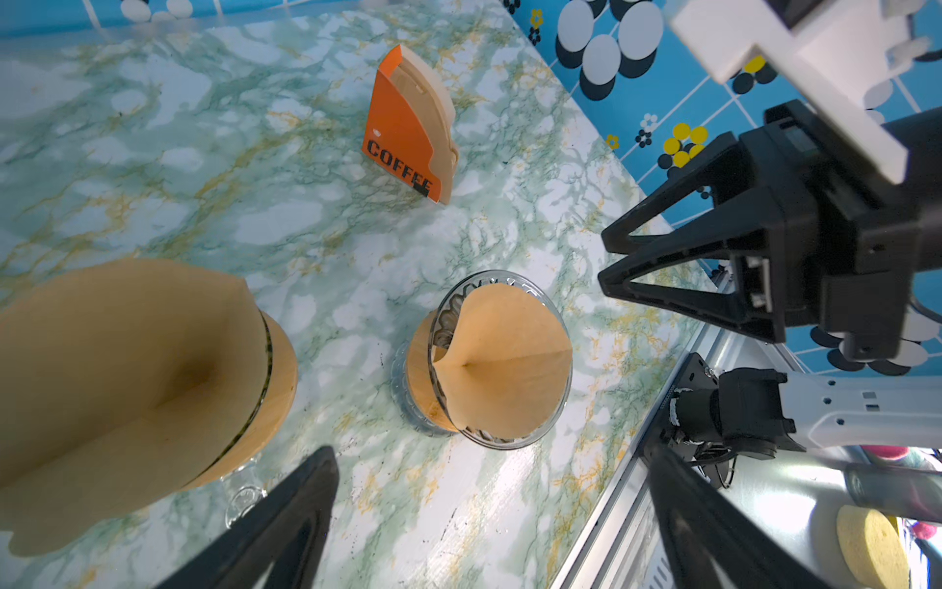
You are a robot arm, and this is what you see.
**Question:** If the robot was trying to centre the brown paper coffee filter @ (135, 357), did its aim overshoot to the left?
**Answer:** no

**Question:** From the middle of the image, which direction, left or right, should a sideways sweep go so that it meets the brown paper coffee filter on its way to the border?
**Answer:** left

